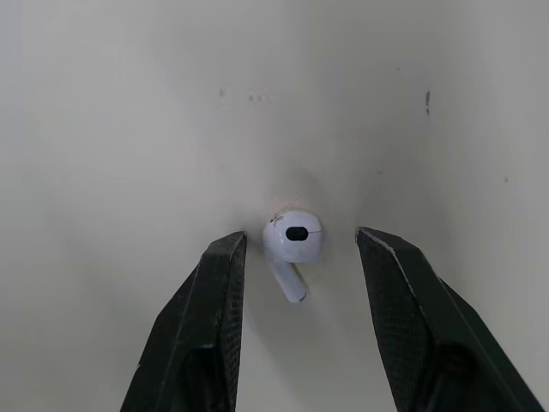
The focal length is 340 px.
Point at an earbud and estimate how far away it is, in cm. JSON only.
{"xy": [292, 236], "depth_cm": 9.7}
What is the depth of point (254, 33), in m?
0.085
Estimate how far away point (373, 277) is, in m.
0.086
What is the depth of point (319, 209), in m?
0.100
